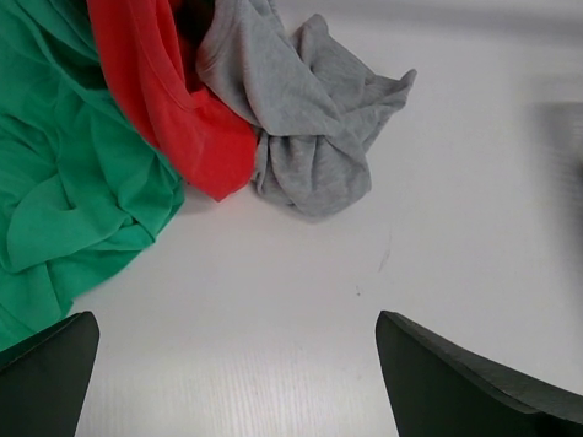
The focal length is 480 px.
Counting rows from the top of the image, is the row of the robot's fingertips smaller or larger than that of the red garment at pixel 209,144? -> Larger.
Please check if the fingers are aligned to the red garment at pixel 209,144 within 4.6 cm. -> No.
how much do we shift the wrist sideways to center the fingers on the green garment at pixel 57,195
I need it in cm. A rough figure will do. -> Left: 13 cm.
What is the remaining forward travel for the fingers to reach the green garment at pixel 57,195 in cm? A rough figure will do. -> 18 cm.
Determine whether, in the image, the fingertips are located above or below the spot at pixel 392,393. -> Above.
